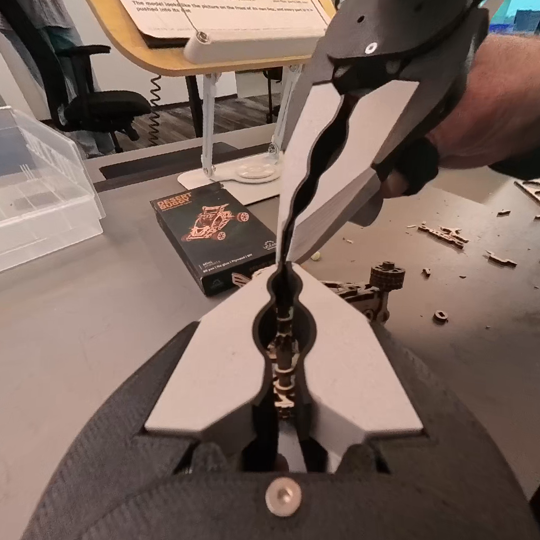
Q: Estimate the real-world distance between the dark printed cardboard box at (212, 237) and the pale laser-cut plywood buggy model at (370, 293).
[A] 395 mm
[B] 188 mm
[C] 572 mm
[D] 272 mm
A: [B]
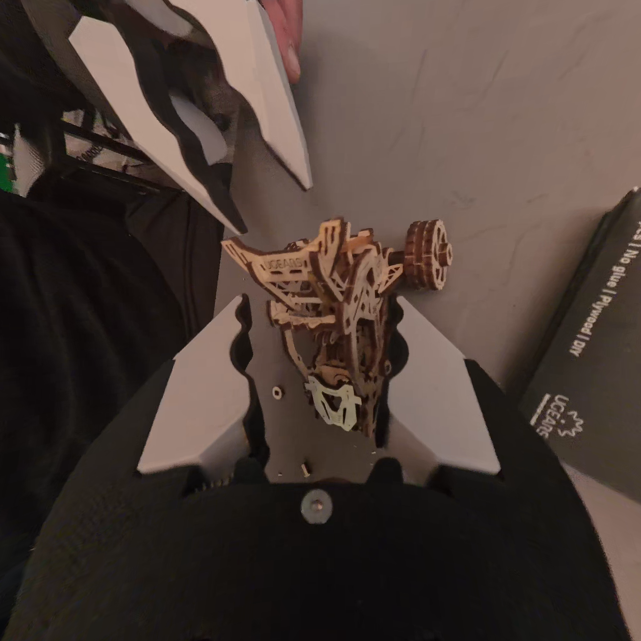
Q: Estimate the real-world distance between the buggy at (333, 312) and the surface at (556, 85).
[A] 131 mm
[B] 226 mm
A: [A]
